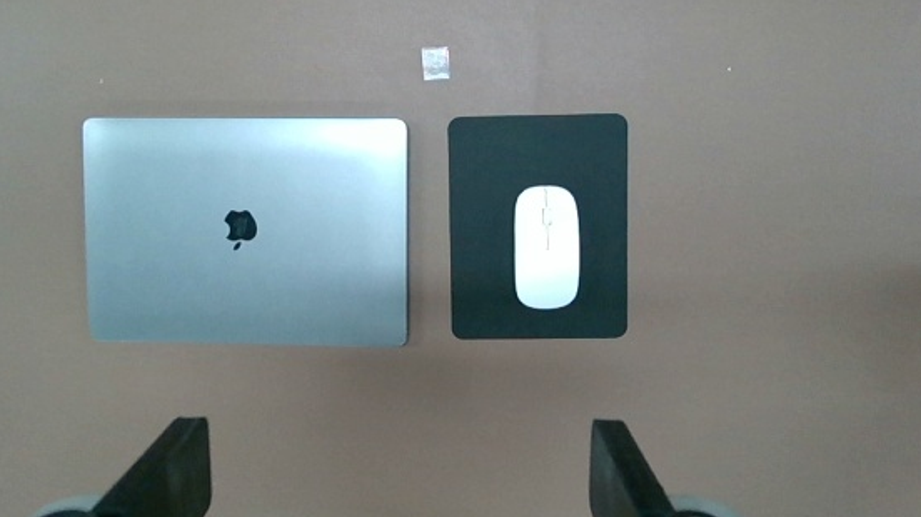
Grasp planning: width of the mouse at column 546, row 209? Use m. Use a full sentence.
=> The mouse at column 546, row 209 measures 0.060 m across.
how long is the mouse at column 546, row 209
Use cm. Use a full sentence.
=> At its longest, the mouse at column 546, row 209 measures roughly 11.5 cm.
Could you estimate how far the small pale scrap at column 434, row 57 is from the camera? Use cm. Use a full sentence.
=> The small pale scrap at column 434, row 57 lies at roughly 58.8 cm from the camera.
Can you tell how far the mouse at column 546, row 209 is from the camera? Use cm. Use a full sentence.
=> The mouse at column 546, row 209 sits 59.5 cm from the camera.
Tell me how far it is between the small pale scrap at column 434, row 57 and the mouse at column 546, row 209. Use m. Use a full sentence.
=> The distance of the small pale scrap at column 434, row 57 from the mouse at column 546, row 209 is about 0.172 m.
